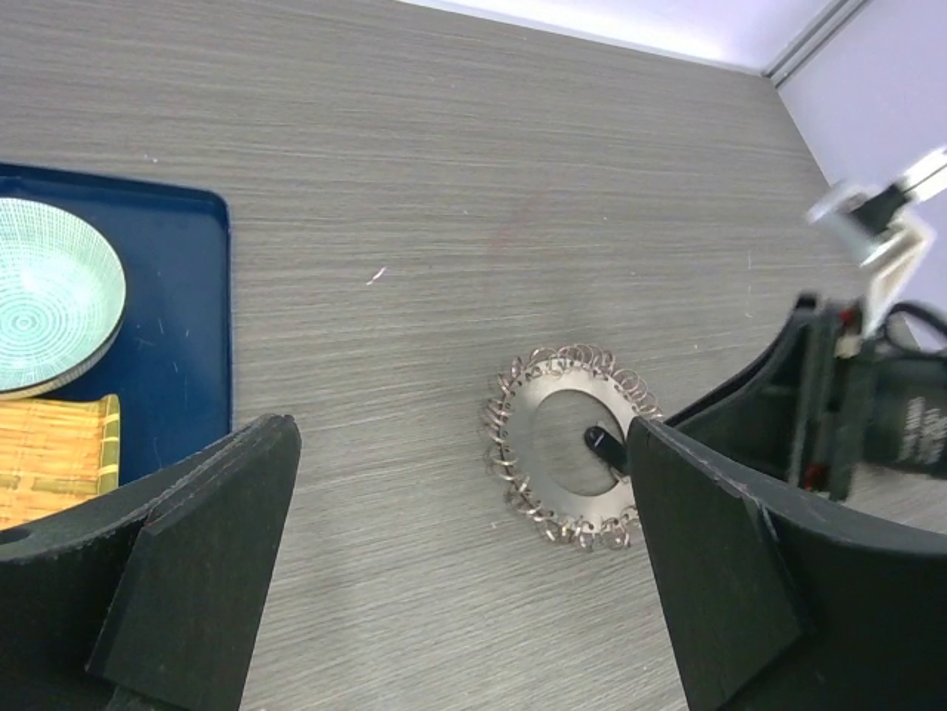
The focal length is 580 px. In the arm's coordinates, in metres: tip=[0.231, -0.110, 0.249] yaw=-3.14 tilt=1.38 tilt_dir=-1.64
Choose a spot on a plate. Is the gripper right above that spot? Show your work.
Plate: pixel (61, 270)
Spot straight below the gripper: (316, 562)
Offset right in the picture ≈ -0.161 m
Offset up in the picture ≈ 0.134 m
Picture right, in the arm's axes = (cos(yaw), sin(yaw)) = (cos(-3.14), sin(-3.14)) = (-1.000, -0.002)
Picture up, in the arm's axes = (-sin(yaw), cos(yaw)) = (0.002, -1.000)
Move = offset right * picture right + offset up * picture up = -0.161 * (-1.000, -0.002) + 0.134 * (0.002, -1.000) = (0.161, -0.134) m
Target = tip + move = (0.231, -0.110) + (0.161, -0.134) = (0.392, -0.244) m
Length of the move = sqrt(0.161^2 + (-0.134)^2) = 0.209 m
Lined up (within 0.02 m)? 0.209 >= 0.02, so no
